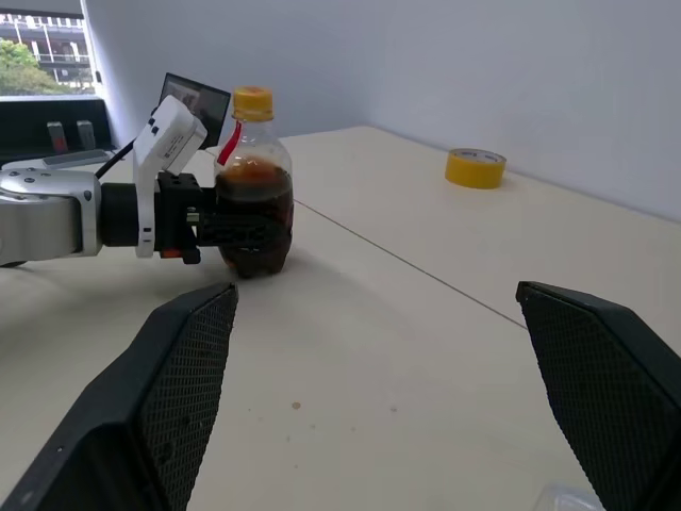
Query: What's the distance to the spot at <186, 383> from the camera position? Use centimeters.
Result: 7.1 cm
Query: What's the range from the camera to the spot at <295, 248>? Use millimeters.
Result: 420 mm
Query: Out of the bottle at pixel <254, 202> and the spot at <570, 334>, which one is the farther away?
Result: the bottle at pixel <254, 202>
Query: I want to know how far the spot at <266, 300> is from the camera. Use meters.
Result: 0.338 m
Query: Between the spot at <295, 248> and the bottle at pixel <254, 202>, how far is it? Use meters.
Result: 0.096 m
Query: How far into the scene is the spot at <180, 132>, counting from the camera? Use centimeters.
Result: 29.1 cm
